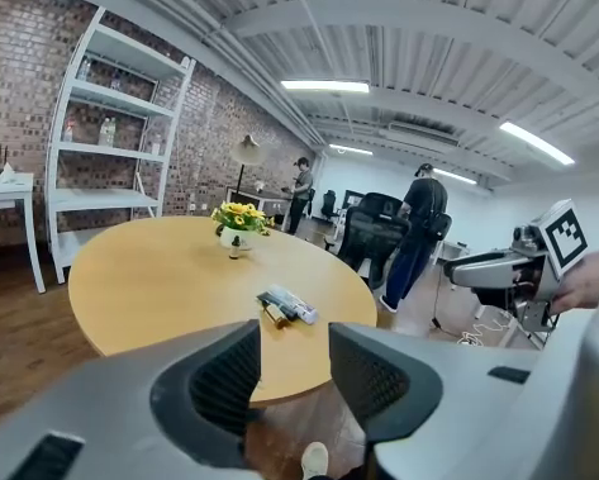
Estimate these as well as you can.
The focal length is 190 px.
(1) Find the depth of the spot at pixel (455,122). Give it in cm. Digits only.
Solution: 220.3
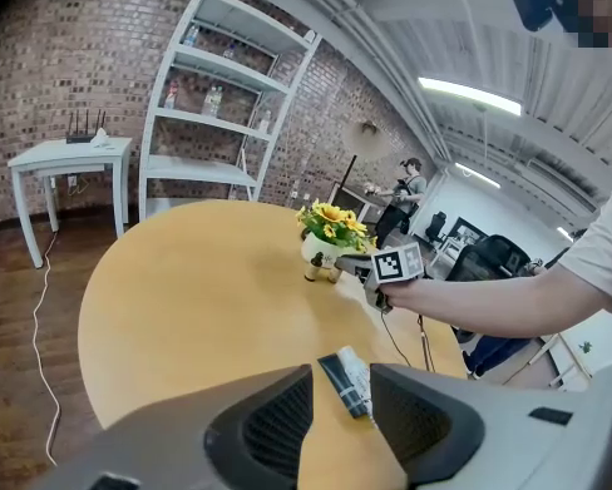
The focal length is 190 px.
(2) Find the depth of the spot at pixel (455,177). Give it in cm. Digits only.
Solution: 435.7
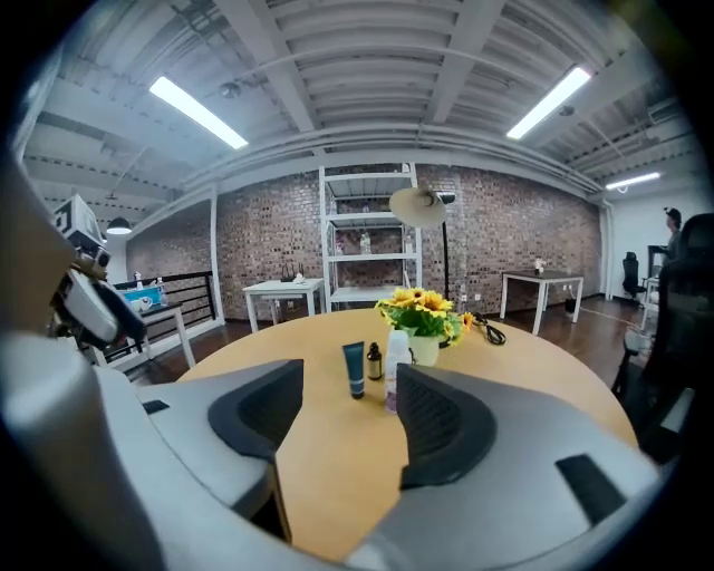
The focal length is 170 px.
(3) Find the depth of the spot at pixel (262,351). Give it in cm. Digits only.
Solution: 43.8
